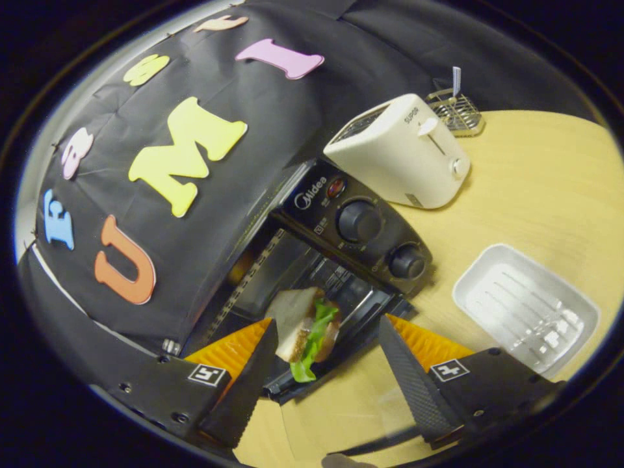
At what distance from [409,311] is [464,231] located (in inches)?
5.37

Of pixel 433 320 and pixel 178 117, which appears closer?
pixel 433 320

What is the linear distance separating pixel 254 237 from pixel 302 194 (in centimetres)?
4.9

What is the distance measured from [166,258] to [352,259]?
628mm

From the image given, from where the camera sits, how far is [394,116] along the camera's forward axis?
195 mm

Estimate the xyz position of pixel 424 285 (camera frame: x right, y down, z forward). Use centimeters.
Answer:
(14.1, 7.2, 22.5)

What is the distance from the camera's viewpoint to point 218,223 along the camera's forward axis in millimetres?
545

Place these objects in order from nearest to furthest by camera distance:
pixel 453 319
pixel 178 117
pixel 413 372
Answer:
pixel 413 372 < pixel 453 319 < pixel 178 117

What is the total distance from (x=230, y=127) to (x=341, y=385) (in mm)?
692

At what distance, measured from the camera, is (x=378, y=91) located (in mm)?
476

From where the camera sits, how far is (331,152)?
342 millimetres

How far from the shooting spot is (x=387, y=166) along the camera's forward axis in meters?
0.253

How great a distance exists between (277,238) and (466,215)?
0.248 meters

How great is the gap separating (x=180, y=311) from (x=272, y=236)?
671 millimetres

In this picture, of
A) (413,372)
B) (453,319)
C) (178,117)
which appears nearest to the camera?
(413,372)

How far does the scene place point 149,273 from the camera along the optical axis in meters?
0.532

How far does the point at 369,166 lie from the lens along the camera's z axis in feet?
0.969

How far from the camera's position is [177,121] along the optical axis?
0.446 m

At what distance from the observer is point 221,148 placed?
0.494 m

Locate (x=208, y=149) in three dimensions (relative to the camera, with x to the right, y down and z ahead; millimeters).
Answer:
(-293, -273, 490)

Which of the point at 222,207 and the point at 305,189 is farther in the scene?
the point at 222,207

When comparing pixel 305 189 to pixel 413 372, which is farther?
pixel 305 189

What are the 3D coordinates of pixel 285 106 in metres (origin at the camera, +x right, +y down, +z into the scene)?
(-0.078, -0.399, 0.470)
